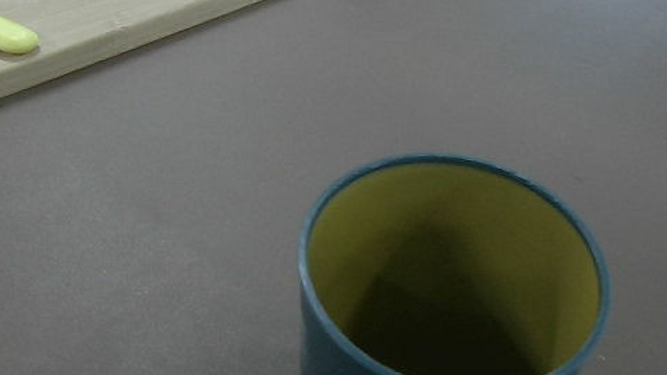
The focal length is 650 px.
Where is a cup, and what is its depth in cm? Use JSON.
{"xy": [478, 271], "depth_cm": 21.0}
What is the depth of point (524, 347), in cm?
20.4
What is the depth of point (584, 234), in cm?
17.8
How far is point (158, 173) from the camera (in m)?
0.324
